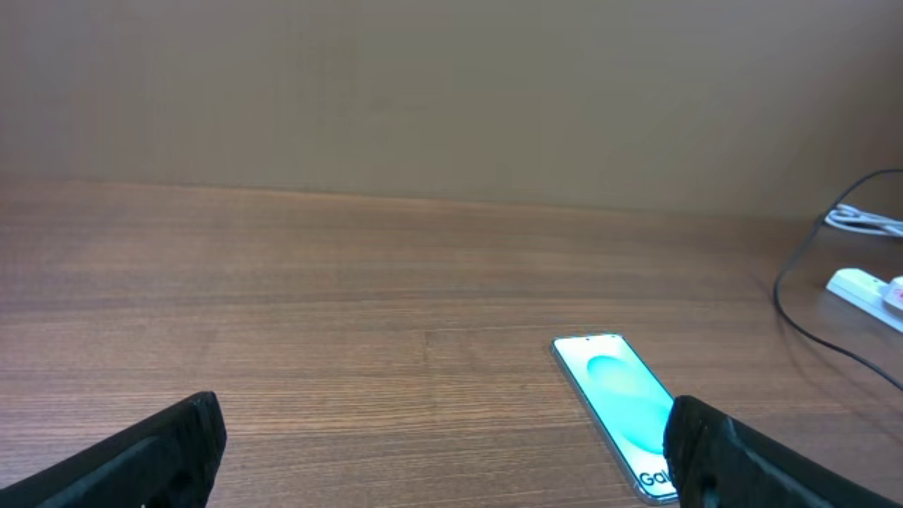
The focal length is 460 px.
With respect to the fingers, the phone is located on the right.
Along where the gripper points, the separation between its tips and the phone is 18 cm.
